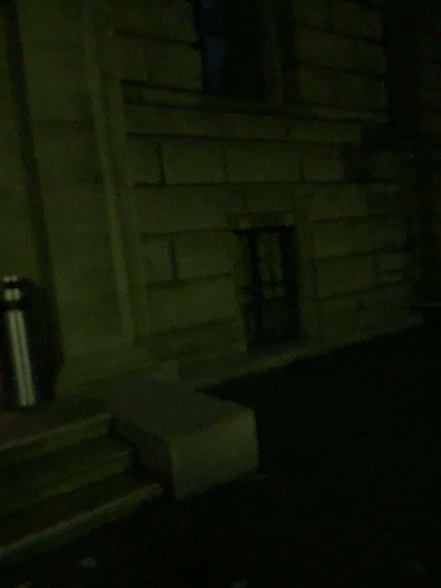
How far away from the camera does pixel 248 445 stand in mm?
3383

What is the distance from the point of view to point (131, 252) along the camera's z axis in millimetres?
4984

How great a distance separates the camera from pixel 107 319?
460 centimetres

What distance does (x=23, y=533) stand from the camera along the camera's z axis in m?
2.73

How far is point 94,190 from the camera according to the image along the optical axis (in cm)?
444

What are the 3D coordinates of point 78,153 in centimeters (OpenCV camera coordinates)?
(-123, -116, 434)

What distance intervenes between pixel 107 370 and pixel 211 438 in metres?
1.66

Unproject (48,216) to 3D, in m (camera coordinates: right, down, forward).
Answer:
(-1.44, -0.60, 4.21)

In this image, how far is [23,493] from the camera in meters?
2.96

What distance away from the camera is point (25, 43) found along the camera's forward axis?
13.6 ft

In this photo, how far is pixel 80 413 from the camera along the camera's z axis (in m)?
3.65

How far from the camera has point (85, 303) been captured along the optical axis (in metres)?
4.38

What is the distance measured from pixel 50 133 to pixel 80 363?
1.97 m

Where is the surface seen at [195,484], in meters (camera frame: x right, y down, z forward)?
(-0.15, 1.23, 3.12)
